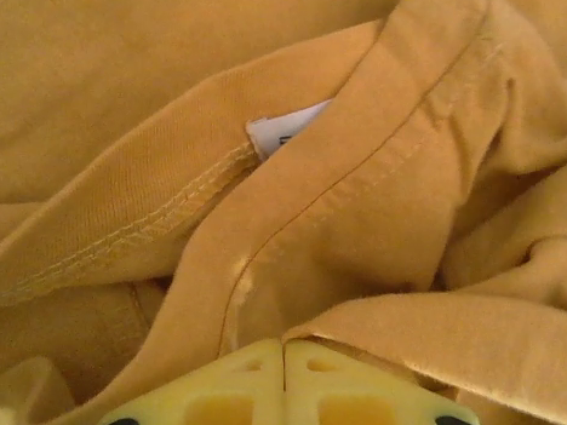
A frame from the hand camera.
the white label at (288, 126) distance to camera: 10.2 cm
farther object (point (539, 340) | point (309, 28)): point (309, 28)
point (364, 130) to the white label at (288, 126) straight line: 1.6 cm
